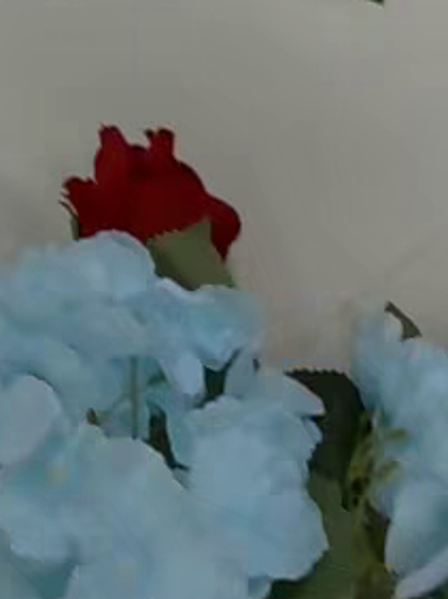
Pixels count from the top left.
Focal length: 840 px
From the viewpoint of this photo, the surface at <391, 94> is 0.43m away.
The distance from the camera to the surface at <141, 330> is 0.27m.
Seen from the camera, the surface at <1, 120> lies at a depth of 0.46m.
